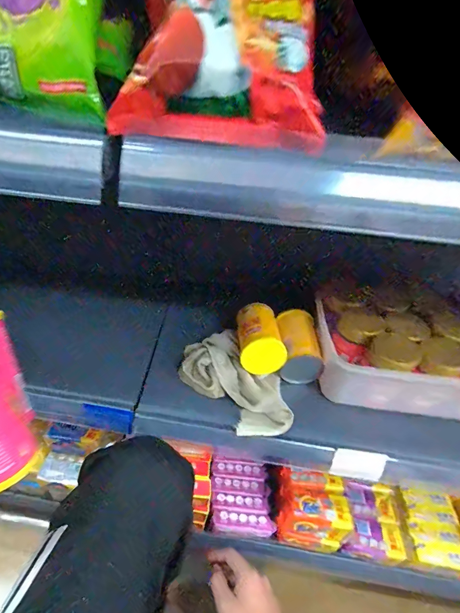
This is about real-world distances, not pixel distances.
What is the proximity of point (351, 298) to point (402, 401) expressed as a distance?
0.594 ft

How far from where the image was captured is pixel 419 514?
0.713 metres

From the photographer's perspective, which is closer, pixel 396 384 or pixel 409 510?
pixel 396 384

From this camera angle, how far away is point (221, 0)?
10.33 inches

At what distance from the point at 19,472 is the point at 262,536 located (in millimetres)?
580

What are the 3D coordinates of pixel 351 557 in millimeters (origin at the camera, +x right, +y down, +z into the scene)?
(243, 516, 660)

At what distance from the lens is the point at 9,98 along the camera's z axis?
10.87 inches

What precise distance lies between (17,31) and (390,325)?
55.4 cm

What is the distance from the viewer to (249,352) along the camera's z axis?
532mm

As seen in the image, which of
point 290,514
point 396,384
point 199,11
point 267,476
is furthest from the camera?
point 267,476

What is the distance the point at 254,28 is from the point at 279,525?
0.719 m

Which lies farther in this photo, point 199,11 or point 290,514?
point 290,514

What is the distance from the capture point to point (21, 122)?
0.278 meters

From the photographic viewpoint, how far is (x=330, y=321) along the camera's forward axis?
0.617 metres

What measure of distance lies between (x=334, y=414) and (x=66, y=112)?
0.542m

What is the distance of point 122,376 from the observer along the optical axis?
1.694 feet

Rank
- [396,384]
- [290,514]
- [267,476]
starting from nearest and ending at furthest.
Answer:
[396,384]
[290,514]
[267,476]

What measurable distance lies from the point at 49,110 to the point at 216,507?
0.675 metres

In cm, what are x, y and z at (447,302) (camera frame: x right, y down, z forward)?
(33.9, 1.1, 63.0)

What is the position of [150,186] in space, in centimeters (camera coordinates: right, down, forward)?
(-6.6, -8.8, 28.5)

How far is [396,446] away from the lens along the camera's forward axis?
54.3cm

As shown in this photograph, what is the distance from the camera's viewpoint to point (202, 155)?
0.290 metres

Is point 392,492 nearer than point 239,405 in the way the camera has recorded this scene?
No
